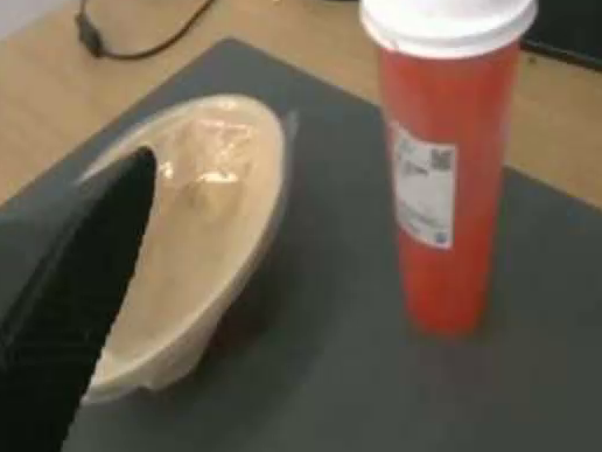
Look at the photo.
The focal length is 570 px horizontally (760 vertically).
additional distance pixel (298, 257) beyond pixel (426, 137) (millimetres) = 155
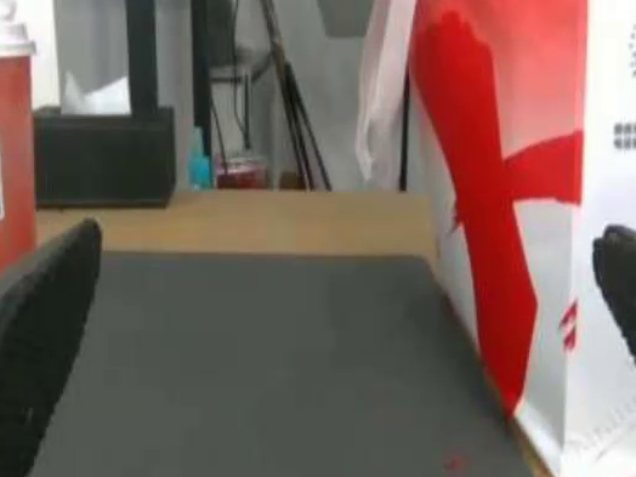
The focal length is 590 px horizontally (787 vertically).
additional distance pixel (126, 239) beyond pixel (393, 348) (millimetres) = 209
